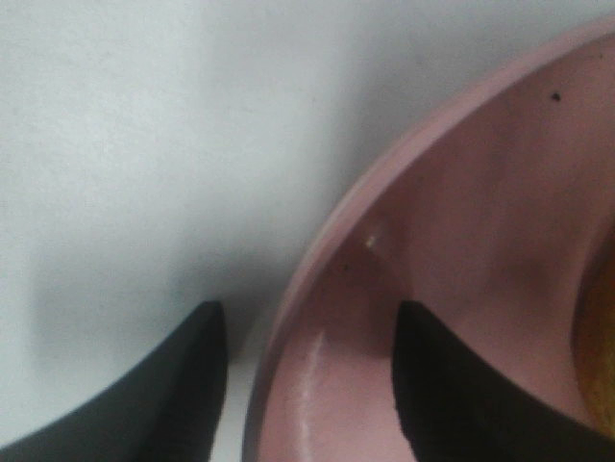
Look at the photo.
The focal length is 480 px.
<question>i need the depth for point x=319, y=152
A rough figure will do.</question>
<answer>11 centimeters</answer>
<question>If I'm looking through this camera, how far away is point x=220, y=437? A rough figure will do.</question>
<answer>13 centimeters</answer>
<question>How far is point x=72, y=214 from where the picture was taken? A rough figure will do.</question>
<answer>11 centimeters</answer>
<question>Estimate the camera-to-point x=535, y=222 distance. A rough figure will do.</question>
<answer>11 centimeters</answer>
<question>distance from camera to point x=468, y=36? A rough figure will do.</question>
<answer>11 centimeters</answer>
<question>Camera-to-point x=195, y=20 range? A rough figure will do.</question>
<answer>10 centimeters</answer>
